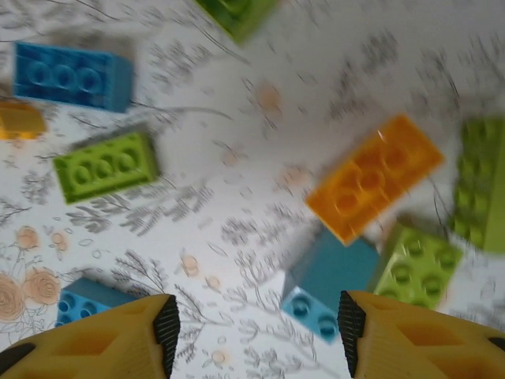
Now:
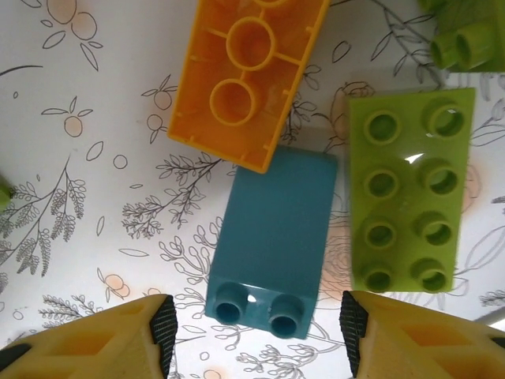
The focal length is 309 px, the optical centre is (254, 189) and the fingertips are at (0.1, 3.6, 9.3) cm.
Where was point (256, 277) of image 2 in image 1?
[323, 299]
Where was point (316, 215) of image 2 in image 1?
[363, 279]
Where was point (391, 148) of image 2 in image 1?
[415, 261]
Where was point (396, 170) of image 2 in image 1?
[413, 273]
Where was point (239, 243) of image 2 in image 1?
[318, 277]
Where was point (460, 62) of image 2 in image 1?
[463, 234]
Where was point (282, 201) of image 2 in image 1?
[345, 263]
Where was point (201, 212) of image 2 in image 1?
[279, 244]
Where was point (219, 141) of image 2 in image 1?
[330, 218]
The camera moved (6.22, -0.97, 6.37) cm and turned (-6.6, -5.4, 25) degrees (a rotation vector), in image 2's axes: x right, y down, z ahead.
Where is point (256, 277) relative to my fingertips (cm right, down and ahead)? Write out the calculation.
Same point in image 1: (323, 299)
Lens distortion: small
Without the rotation = (323, 299) rotated by (6.6, 5.4, -25) degrees = (384, 219)
Parallax in x = 384 − 256 = 128 px
Pixels from centre = 384 − 254 = 130 px
Depth = (focal length × move right − pixels from centre × move ahead) ÷ parallax = (309 × 6.22 − 130 × 6.37) ÷ 128 = (1921.98 − 828.1) ÷ 128 = 1093.88 ÷ 128 = 8.5 cm
Right of the camera = (x − centre x) × depth ÷ focal length = (256 − 254) × 8.5 ÷ 309 = 0.1 cm
Down from the camera = (y − centre y) × depth ÷ focal length = (277 − 189) × 8.5 ÷ 309 = 2.4 cm
Offset = (right, down, depth) − fingertips = (0.1, 2.4, 8.5) − (0.1, 3.6, 9.3) = (0.0, -1.2, -0.8) cm
Between the fingers? maybe
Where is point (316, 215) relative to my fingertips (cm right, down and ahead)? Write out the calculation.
Same point in image 1: (363, 279)
Lens distortion: small
Without the rotation = (363, 279) rotated by (6.6, 5.4, -25) degrees = (415, 184)
Parallax in x = 415 − 316 = 99 px
Pixels from centre = 415 − 254 = 161 px
Depth = (focal length × move right − pixels from centre × move ahead) ÷ parallax = (309 × 6.22 − 161 × 6.37) ÷ 99 = (1921.98 − 1025.57) ÷ 99 = 896.41 ÷ 99 = 9.1 cm
Right of the camera = (x − centre x) × depth ÷ focal length = (316 − 254) × 9.1 ÷ 309 = 1.8 cm
Down from the camera = (y − centre y) × depth ÷ focal length = (215 − 189) × 9.1 ÷ 309 = 0.8 cm
Offset = (right, down, depth) − fingertips = (1.8, 0.8, 9.1) − (0.1, 3.6, 9.3) = (1.7, -2.8, -0.2) cm
Between the fingers? no
